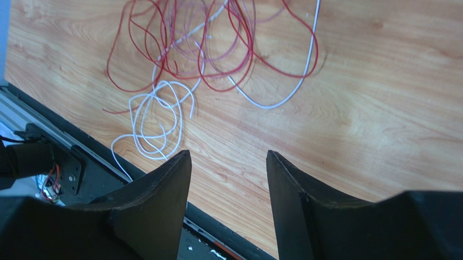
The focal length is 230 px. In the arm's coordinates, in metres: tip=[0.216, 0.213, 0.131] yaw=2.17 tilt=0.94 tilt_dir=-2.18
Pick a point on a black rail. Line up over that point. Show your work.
Black rail: at (108, 153)
Where the gripper would land: (276, 142)
Error right in the image ≈ -0.292 m
Error up in the image ≈ -0.027 m
Image right, in the arm's axes = (cos(yaw), sin(yaw)) = (cos(2.17), sin(2.17)) = (-0.564, 0.826)
Image up, in the arm's axes = (-sin(yaw), cos(yaw)) = (-0.826, -0.564)
Move = error right × image right + error up × image up = -0.292 × (-0.564, 0.826) + (-0.027) × (-0.826, -0.564) = (0.187, -0.226) m
Target = tip + move = (0.216, 0.213) + (0.187, -0.226) = (0.403, -0.013) m
Distance to move = √(0.187² + (-0.226)²) = 0.293 m
Lined up already (within 0.02 m)? 0.293 ≥ 0.02, so no
